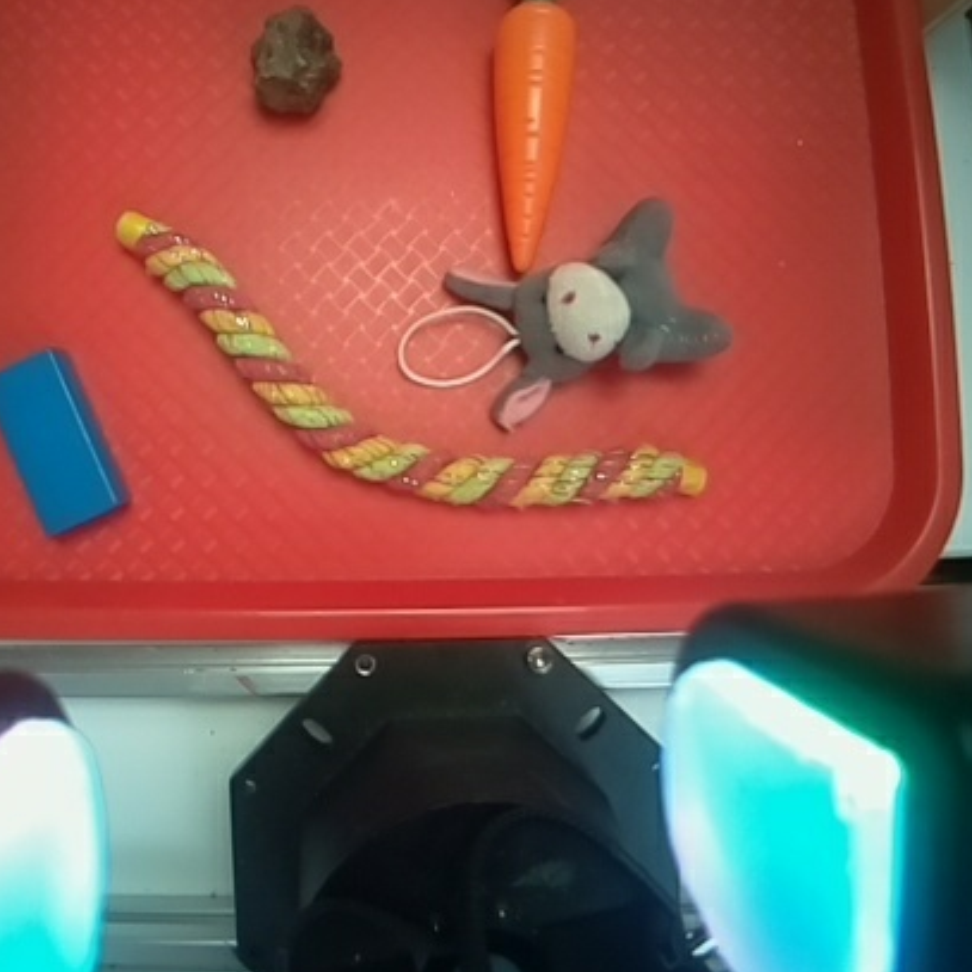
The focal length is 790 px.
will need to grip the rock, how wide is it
1.3 in.

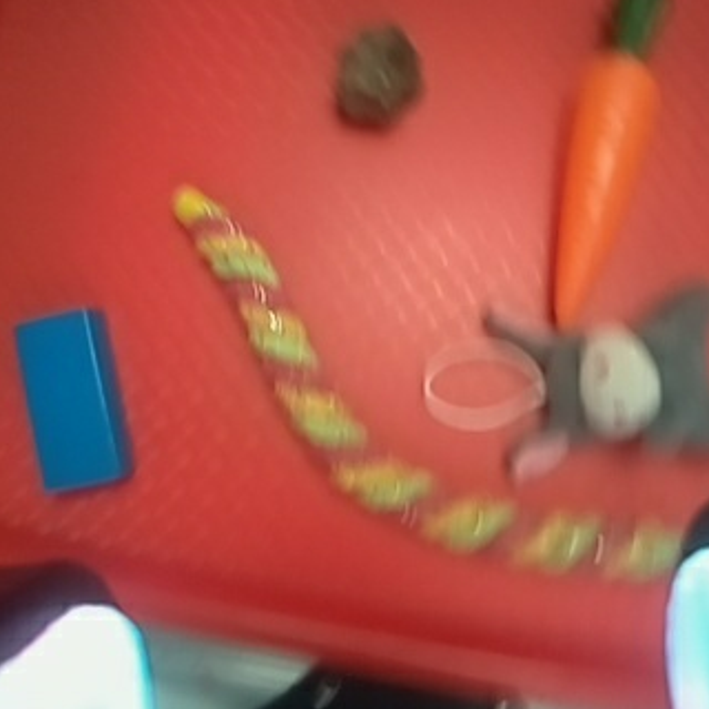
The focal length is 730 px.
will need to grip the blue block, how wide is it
1.3 in.

